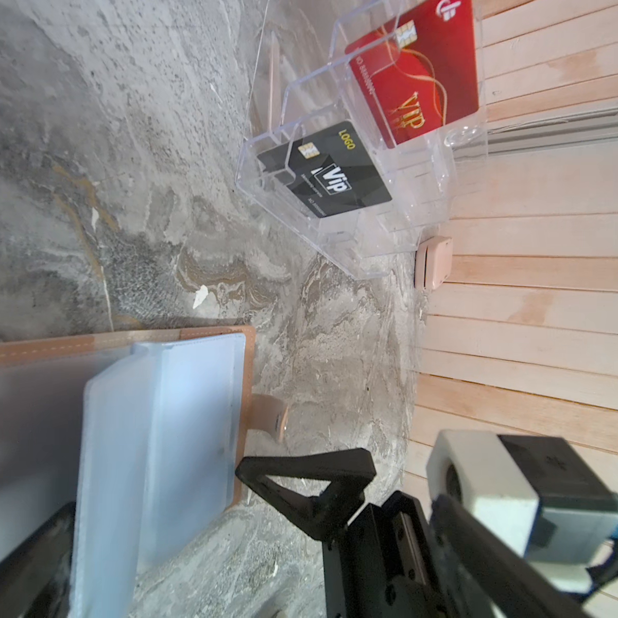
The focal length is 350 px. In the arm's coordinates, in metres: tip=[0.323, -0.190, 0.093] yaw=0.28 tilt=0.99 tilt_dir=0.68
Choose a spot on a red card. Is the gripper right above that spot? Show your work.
Red card: at (416, 78)
Where the gripper would land: (104, 436)
Error right in the picture ≈ 0.139 m
Error up in the picture ≈ 0.155 m
Picture right, in the arm's axes = (cos(yaw), sin(yaw)) = (cos(0.28), sin(0.28)) = (0.961, 0.276)
Picture up, in the arm's axes = (-sin(yaw), cos(yaw)) = (-0.276, 0.961)
Move = error right × picture right + error up × picture up = 0.139 × (0.961, 0.276) + 0.155 × (-0.276, 0.961) = (0.091, 0.187) m
New position = tip + move = (0.323, -0.190) + (0.091, 0.187) = (0.414, -0.003) m
Distance to move = √(0.091² + 0.187²) = 0.208 m
Lined up (within 0.02 m)? 0.208 ≥ 0.02, so no
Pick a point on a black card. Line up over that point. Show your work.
Black card: at (337, 183)
Where the gripper would land: (104, 436)
Error right in the picture ≈ 0.139 m
Error up in the picture ≈ 0.109 m
Picture right, in the arm's axes = (cos(yaw), sin(yaw)) = (cos(0.28), sin(0.28)) = (0.961, 0.276)
Picture up, in the arm's axes = (-sin(yaw), cos(yaw)) = (-0.276, 0.961)
Move = error right × picture right + error up × picture up = 0.139 × (0.961, 0.276) + 0.109 × (-0.276, 0.961) = (0.103, 0.143) m
New position = tip + move = (0.323, -0.190) + (0.103, 0.143) = (0.426, -0.047) m
Distance to move = √(0.103² + 0.143²) = 0.176 m
Lined up before the move (within 0.02 m)? 0.176 ≥ 0.02, so no
